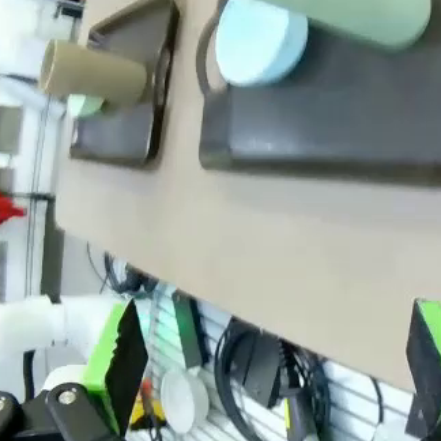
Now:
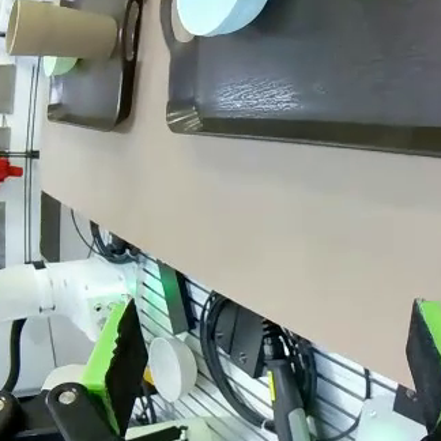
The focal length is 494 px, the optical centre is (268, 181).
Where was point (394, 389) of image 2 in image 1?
[406, 414]
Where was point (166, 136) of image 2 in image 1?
[196, 175]
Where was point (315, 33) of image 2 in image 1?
[344, 83]
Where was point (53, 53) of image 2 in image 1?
[83, 95]
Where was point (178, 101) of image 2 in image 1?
[211, 142]
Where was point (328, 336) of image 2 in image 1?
[352, 355]
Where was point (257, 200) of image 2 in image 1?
[287, 233]
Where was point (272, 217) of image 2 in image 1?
[301, 248]
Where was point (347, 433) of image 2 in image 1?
out of view
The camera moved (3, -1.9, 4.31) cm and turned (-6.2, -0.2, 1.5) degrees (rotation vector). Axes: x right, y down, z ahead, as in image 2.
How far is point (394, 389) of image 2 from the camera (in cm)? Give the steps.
Match in image 1: (406, 414)
Lens distortion: too large to triangulate
Depth by eye ≈ 49.4 cm
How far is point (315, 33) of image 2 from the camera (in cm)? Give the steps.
Match in image 1: (344, 83)
Lens distortion: too large to triangulate
Depth by eye ≈ 37.9 cm
